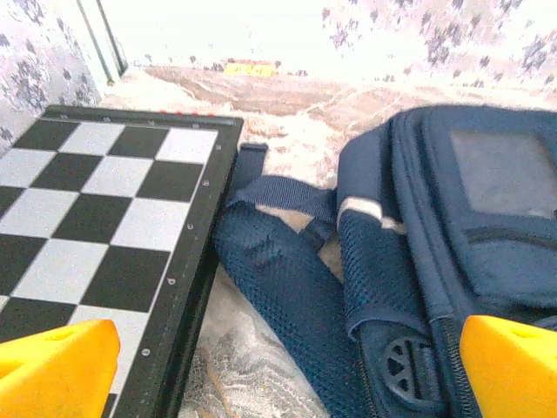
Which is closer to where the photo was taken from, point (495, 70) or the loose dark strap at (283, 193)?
Closer: the loose dark strap at (283, 193)

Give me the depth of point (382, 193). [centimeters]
About 23.7 cm from the camera.

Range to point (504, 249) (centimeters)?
Depth: 19.6 cm.

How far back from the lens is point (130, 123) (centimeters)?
It's 29.0 cm away.

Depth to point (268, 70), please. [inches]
The depth is 17.2 in.

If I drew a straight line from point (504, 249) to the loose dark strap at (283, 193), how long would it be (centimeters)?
They're about 14.0 cm apart.

